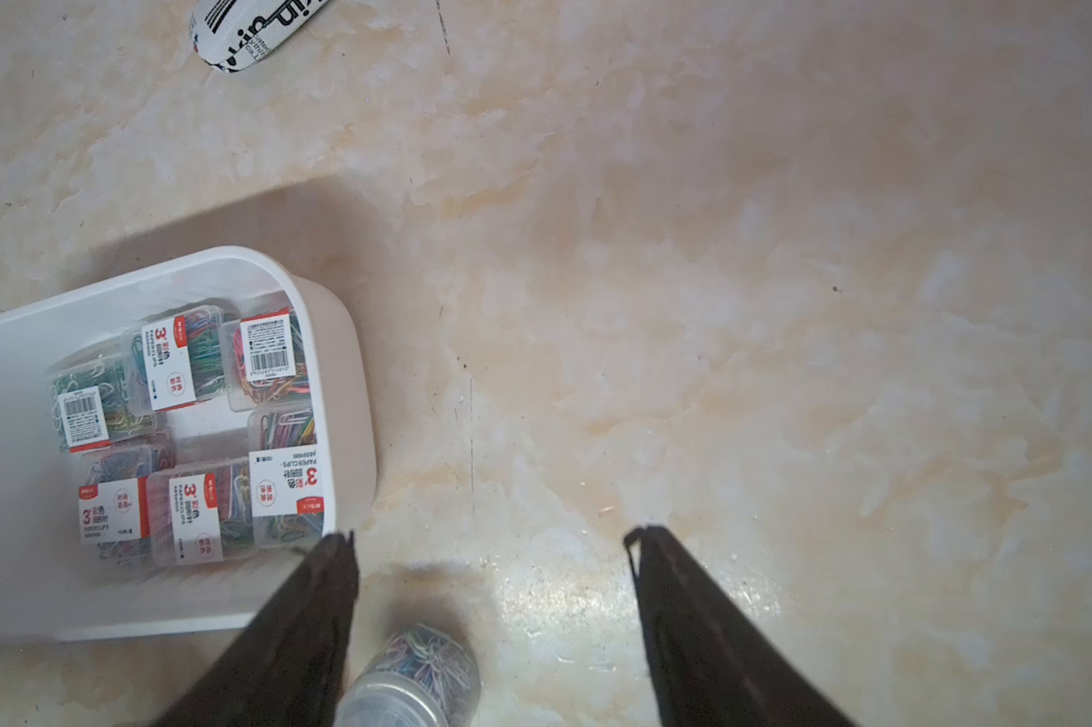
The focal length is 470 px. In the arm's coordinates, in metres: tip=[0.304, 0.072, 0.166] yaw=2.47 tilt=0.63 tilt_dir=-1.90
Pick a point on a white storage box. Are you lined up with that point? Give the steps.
White storage box: pixel (34, 592)
Going straight down, the gripper lands at: (563, 448)
Gap right in the picture: about -0.312 m
Gap up in the picture: about -0.086 m
Picture right, in the arm's axes = (cos(yaw), sin(yaw)) = (cos(2.47), sin(2.47)) = (-0.783, 0.622)
Picture up, in the arm's axes = (-sin(yaw), cos(yaw)) = (-0.622, -0.783)
Move = gap right * picture right + gap up * picture up = -0.312 * (-0.783, 0.622) + (-0.086) * (-0.622, -0.783) = (0.298, -0.127) m
New position = tip + move = (0.304, 0.072) + (0.298, -0.127) = (0.602, -0.055) m
Distance to move = sqrt(0.298^2 + (-0.127)^2) = 0.324 m
Lined up (within 0.02 m)? 0.324 >= 0.02, so no
